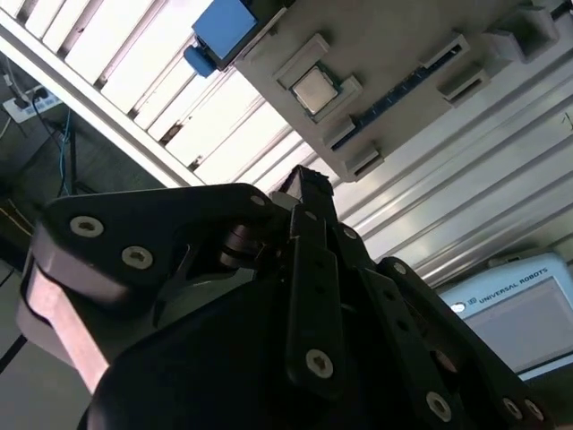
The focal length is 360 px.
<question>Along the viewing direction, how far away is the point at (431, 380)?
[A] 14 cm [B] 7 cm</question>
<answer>B</answer>
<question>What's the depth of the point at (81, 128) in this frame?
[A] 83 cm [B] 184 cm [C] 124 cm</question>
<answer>C</answer>
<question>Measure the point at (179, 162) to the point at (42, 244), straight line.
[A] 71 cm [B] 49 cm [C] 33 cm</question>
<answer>C</answer>
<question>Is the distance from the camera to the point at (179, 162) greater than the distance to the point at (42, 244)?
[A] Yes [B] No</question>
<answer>A</answer>
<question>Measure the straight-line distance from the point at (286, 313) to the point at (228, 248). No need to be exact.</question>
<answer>4 cm</answer>
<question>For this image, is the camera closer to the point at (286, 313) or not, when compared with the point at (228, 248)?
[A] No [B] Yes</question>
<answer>B</answer>
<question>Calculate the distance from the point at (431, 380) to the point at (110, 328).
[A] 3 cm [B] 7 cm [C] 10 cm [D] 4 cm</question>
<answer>B</answer>
